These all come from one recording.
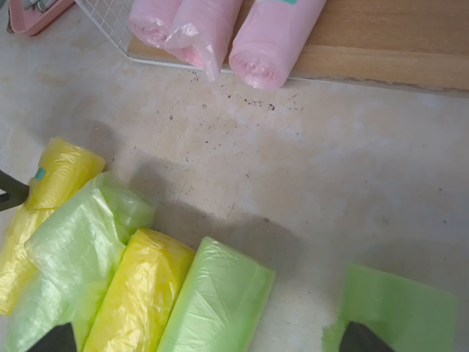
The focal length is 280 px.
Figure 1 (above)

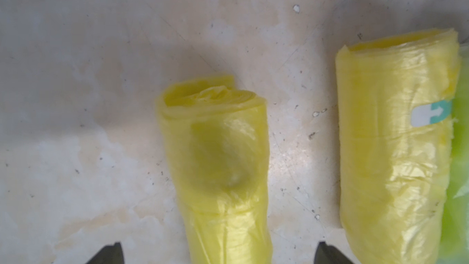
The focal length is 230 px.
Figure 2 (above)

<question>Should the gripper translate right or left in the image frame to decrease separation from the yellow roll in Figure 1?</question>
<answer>left</answer>
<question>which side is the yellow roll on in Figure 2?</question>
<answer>right</answer>
